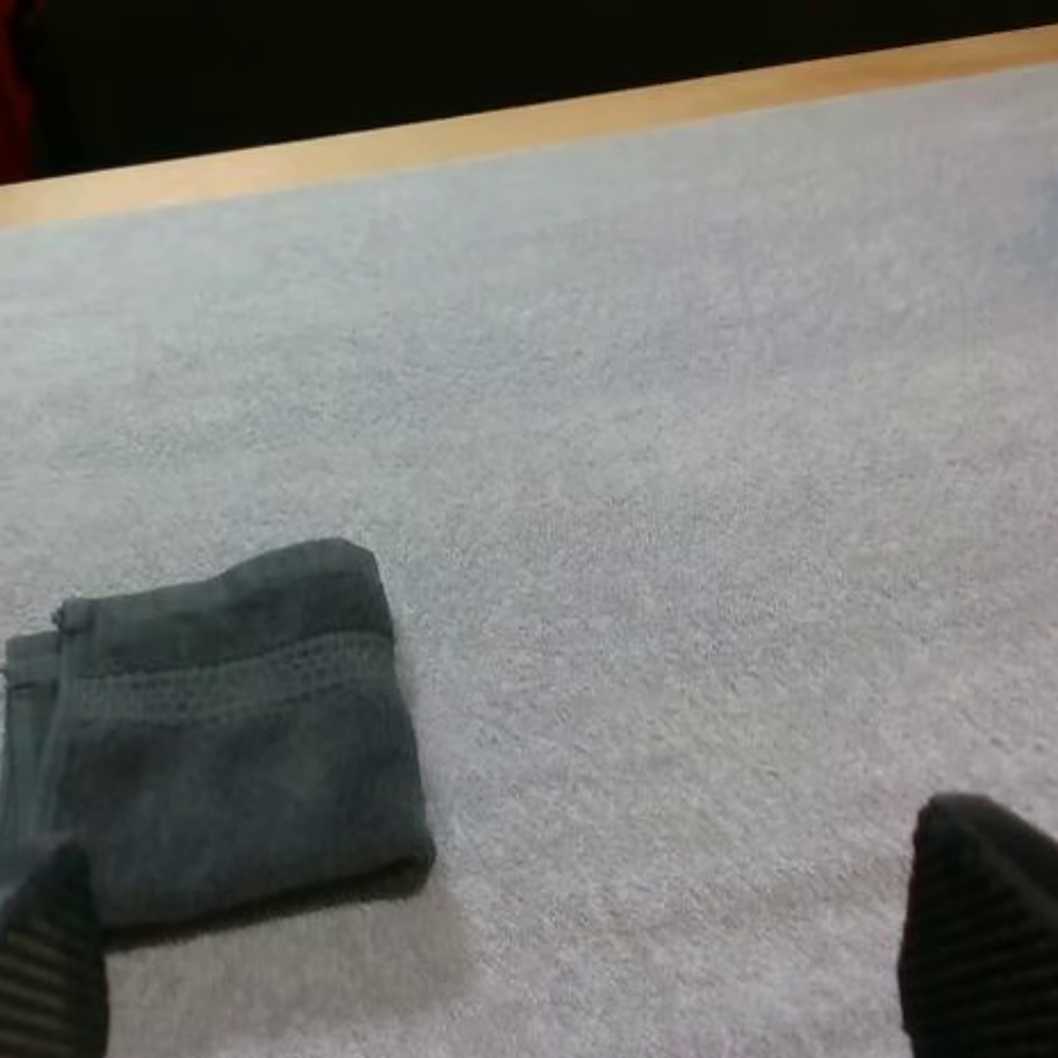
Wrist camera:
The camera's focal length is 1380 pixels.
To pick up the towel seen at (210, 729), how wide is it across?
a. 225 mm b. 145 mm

b.

